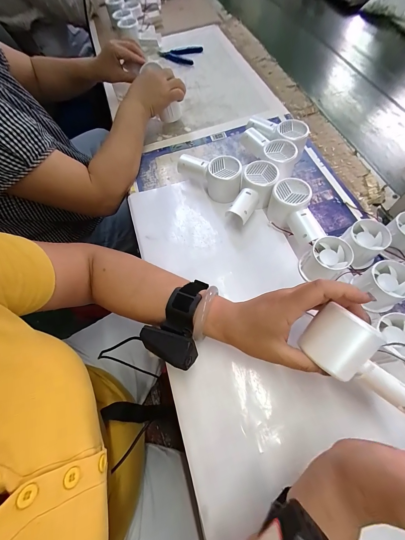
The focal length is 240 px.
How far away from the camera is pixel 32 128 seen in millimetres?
331

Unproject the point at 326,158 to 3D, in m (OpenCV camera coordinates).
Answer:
(0.238, -0.214, 0.459)

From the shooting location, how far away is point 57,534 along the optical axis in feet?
0.551

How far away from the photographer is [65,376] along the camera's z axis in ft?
0.736

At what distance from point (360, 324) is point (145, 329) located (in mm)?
227

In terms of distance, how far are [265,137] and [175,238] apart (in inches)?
9.62

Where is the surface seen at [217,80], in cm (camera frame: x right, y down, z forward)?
(3.8, -48.0, 60.3)

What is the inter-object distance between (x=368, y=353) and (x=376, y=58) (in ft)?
4.821

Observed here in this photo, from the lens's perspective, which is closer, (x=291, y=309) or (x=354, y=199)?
(x=291, y=309)

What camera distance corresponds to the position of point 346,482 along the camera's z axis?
181 mm

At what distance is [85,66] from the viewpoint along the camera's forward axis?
20.29 inches

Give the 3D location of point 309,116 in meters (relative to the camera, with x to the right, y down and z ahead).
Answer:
(0.233, -0.333, 0.517)

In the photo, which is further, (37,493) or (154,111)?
(154,111)

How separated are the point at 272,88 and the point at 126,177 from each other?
1.451 ft

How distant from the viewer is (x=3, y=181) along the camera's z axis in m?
0.343

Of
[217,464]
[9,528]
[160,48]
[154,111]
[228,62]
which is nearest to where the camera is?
[9,528]

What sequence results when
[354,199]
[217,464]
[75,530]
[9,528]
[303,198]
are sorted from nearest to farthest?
[9,528] < [75,530] < [217,464] < [303,198] < [354,199]

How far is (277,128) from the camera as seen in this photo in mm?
432

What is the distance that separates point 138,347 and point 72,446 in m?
0.310

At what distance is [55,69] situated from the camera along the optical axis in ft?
1.760

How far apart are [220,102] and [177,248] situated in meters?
0.387

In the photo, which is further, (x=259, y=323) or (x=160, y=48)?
(x=160, y=48)

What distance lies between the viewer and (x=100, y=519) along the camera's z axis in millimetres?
194
